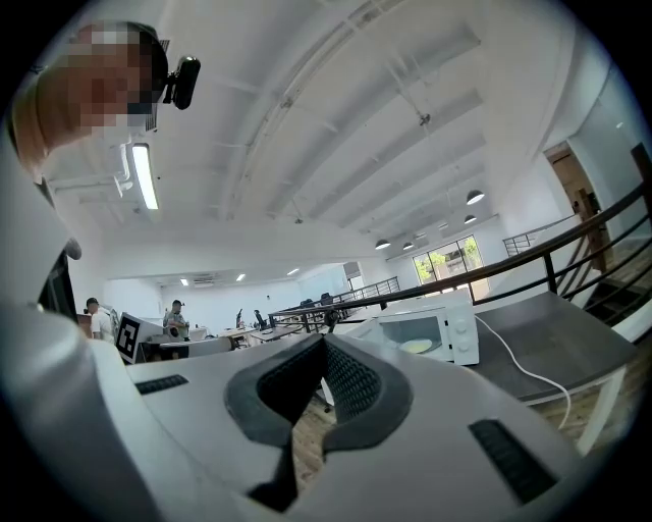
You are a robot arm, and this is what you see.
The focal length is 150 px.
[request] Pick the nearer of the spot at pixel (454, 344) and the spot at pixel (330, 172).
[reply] spot at pixel (454, 344)
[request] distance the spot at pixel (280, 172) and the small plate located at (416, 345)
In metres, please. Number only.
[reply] 3.54
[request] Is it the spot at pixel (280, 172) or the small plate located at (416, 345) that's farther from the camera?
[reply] spot at pixel (280, 172)
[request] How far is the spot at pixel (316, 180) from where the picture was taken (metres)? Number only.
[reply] 3.57
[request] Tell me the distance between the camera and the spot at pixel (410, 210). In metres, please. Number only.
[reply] 5.22
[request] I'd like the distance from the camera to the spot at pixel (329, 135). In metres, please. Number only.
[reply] 2.36
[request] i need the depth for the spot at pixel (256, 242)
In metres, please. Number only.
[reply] 3.94
